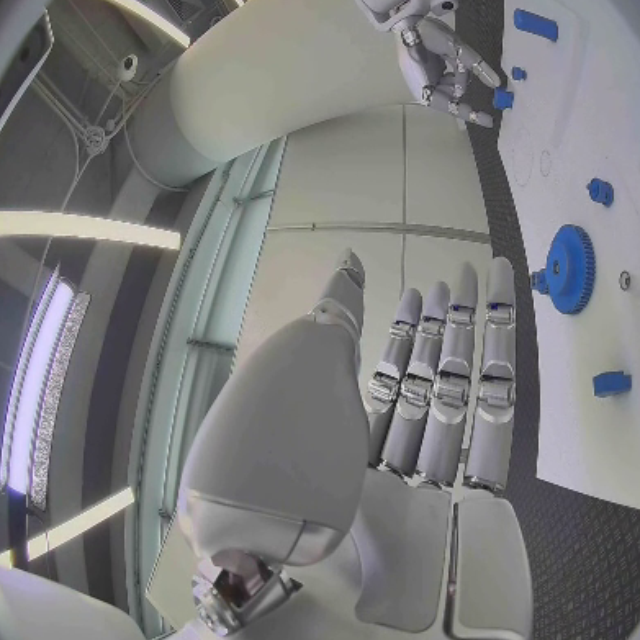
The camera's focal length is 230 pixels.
How far from the camera would you say the surface at x=382, y=185 is (meters)?

~1.15m

The surface at x=169, y=261 and the surface at x=514, y=187: distance (meters)?

~1.99m

Estimate, in the real 3D scene, the distance from the surface at x=329, y=130 to the surface at x=320, y=167. Measure in meters.

~0.31m

Compute the depth of the surface at x=187, y=428 in camera coordinates. Measure in meters.

~1.63m

I need the actual distance from the surface at x=382, y=185 to the surface at x=157, y=374, not the on-screen one. Measure in meters.

~1.91m

